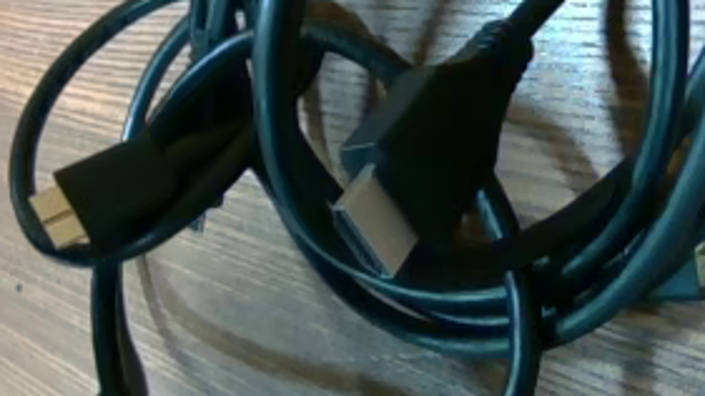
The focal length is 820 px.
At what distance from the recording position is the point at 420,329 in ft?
0.504

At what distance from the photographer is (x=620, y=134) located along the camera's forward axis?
0.481 feet

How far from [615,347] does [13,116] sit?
0.277 meters

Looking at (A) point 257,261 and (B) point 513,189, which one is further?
(A) point 257,261

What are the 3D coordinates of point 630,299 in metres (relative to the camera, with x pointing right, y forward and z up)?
(0.043, 0.123, -0.016)

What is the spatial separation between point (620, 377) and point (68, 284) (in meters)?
0.218

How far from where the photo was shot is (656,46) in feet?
0.387

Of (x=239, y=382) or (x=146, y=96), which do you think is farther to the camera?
(x=146, y=96)

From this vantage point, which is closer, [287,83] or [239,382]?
[287,83]

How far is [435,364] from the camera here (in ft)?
0.572

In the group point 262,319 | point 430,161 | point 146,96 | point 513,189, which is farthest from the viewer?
point 146,96

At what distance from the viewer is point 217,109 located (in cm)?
17.0

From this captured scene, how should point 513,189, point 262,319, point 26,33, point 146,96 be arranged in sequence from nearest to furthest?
point 513,189 → point 262,319 → point 146,96 → point 26,33

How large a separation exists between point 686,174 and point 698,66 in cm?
2.1

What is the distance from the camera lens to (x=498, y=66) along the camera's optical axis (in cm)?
13.5

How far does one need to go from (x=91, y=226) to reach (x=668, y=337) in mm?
106

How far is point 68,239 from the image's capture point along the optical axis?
0.154 m

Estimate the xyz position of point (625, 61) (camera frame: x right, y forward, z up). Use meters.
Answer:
(0.050, 0.147, 0.025)

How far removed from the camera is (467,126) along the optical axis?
0.130 metres

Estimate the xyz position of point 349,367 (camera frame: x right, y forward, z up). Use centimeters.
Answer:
(0.0, 19.3, -4.1)

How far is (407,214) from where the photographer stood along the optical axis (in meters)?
0.122

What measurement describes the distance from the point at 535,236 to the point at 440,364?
5.3 centimetres

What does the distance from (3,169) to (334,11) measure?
20.1 cm
